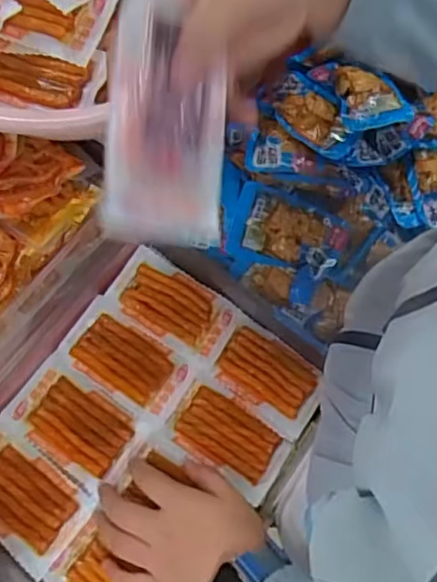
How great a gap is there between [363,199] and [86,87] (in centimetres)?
27.1

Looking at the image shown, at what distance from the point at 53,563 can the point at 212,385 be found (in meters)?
0.191

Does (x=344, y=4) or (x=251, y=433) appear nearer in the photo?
(x=344, y=4)

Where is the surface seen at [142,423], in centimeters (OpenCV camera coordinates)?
(-6.8, 11.5, 57.1)

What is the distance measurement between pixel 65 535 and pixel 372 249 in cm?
36.4

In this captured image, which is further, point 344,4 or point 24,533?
point 24,533

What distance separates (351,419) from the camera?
0.436 metres

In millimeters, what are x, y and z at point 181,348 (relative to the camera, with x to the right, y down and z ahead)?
(-34, 51, 580)

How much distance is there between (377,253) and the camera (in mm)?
577

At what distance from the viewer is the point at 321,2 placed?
321 millimetres

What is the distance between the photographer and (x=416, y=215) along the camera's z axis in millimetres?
571

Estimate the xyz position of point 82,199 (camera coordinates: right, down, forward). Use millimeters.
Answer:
(-112, -77, 501)

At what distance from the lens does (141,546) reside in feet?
1.645

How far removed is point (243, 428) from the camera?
1.851 feet

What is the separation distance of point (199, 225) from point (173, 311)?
27.8cm

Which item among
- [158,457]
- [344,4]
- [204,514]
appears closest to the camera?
[344,4]

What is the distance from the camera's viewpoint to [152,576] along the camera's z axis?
498 mm

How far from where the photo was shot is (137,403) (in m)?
0.573

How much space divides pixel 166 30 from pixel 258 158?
26.5cm

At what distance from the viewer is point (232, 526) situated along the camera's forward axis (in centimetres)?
48.7

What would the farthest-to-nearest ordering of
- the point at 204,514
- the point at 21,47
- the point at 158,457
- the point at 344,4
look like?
the point at 158,457 → the point at 204,514 → the point at 21,47 → the point at 344,4

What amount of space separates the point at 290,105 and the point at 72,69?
20.7 cm
